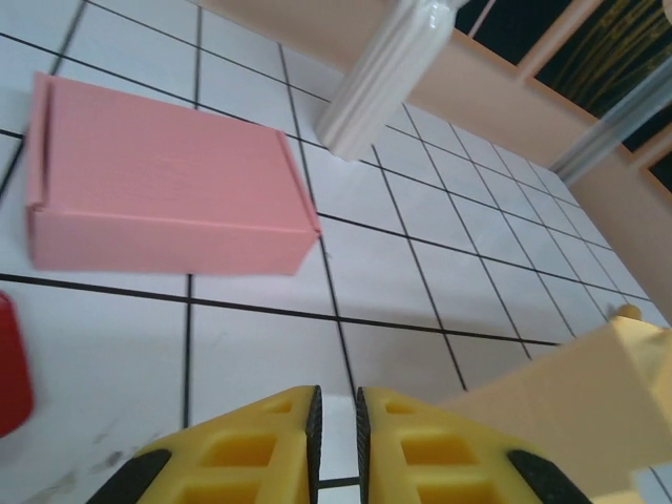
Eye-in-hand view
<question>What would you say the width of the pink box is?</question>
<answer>About 15.4 cm, judging by the image.</answer>
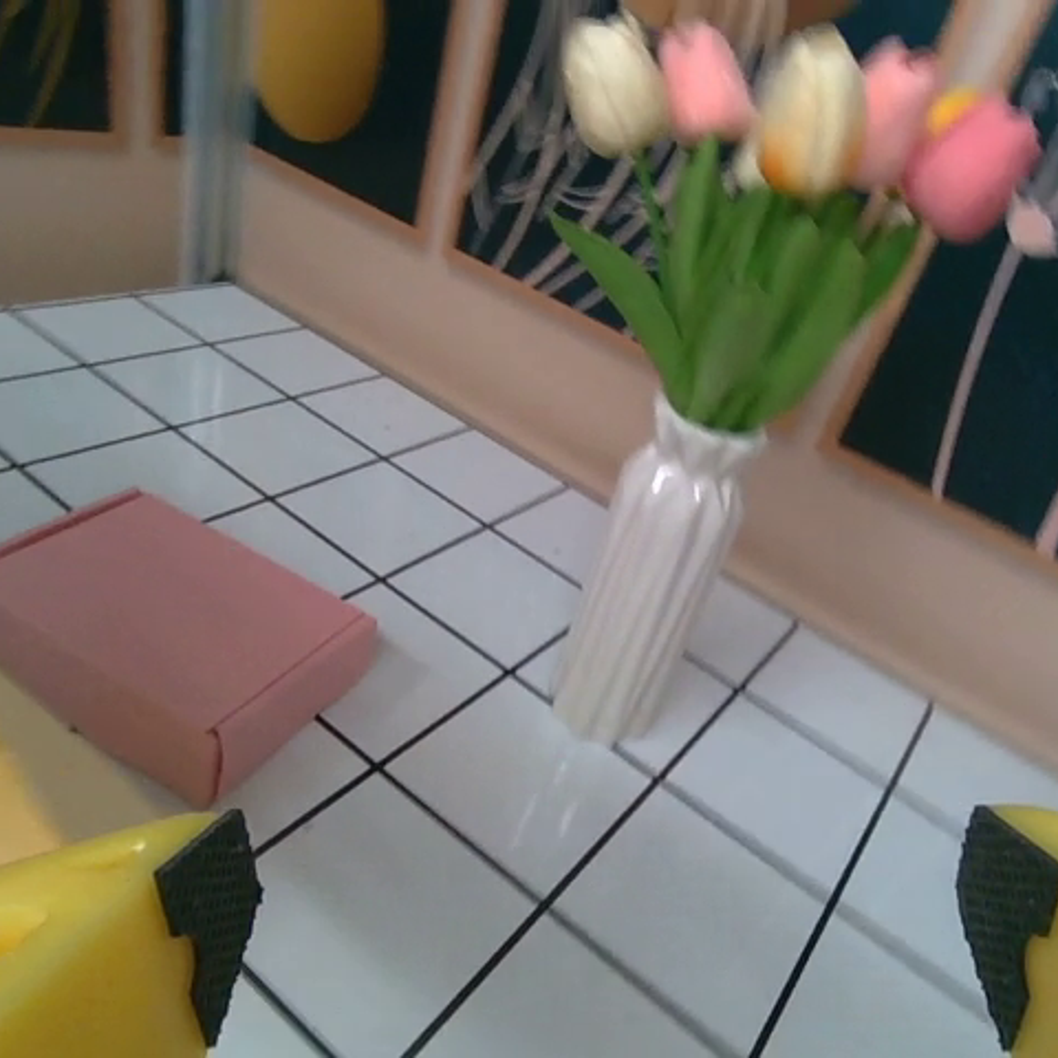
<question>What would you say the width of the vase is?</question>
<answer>About 5.5 cm, judging by the image.</answer>
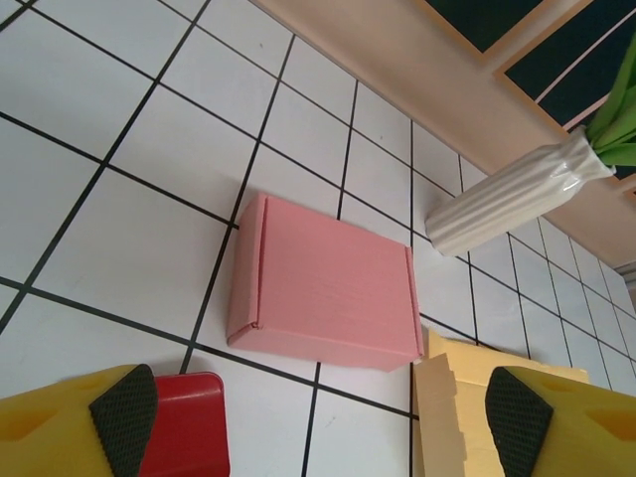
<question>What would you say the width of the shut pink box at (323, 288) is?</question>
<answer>About 11.2 cm, judging by the image.</answer>
